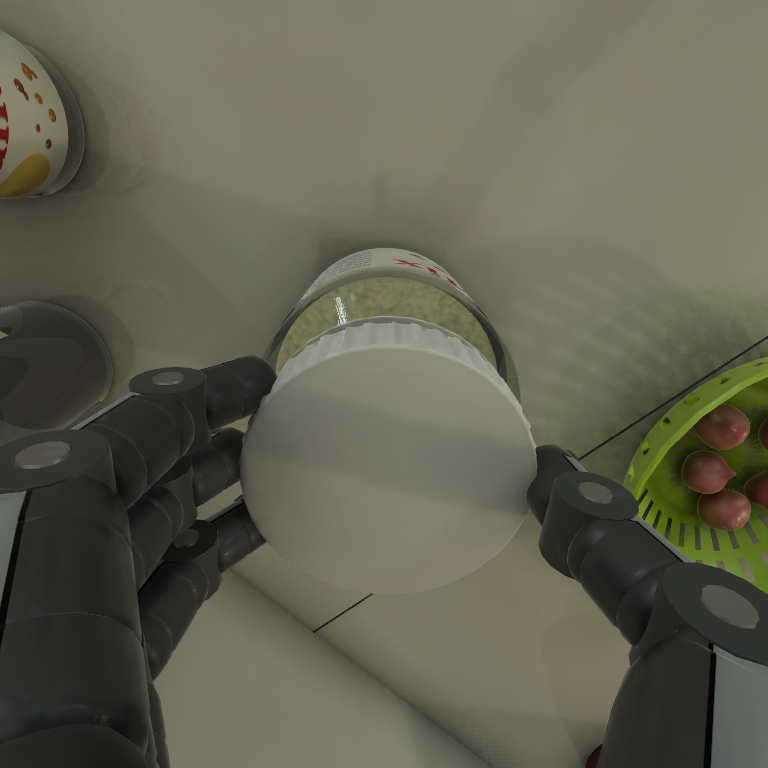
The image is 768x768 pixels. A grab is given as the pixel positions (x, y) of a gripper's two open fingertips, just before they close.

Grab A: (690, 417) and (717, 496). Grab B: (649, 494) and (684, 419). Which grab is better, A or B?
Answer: A

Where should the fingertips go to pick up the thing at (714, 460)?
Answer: [[663, 486], [725, 437]]

